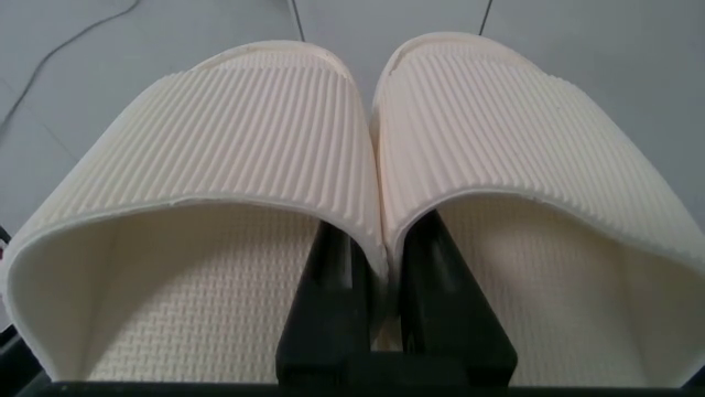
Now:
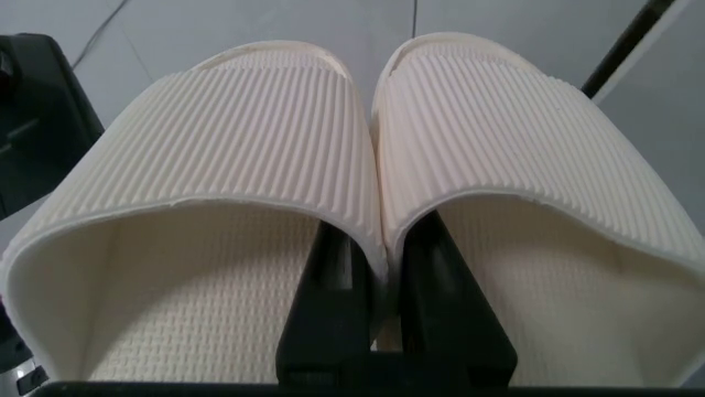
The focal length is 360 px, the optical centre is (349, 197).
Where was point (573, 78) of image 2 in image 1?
hidden
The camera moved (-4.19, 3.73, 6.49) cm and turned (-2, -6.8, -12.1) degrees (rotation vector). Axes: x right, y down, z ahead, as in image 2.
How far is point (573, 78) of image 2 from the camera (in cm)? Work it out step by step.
In image 1: hidden, so can't triangulate
Depth ≈ 36.8 cm
